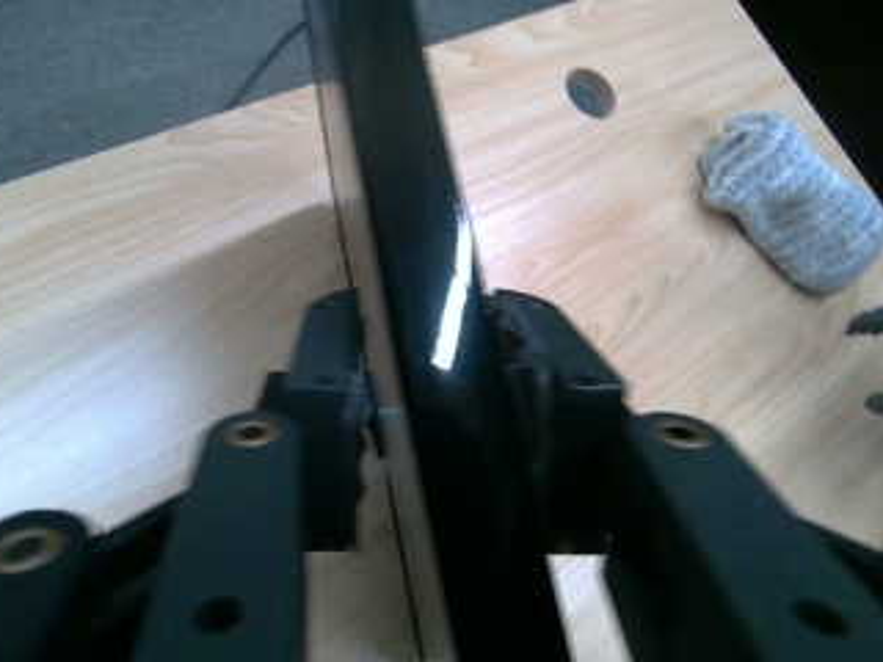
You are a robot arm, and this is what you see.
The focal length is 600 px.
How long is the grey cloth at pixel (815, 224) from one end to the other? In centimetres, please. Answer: 15.4 cm
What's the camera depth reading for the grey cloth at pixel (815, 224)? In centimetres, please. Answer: 46.5 cm
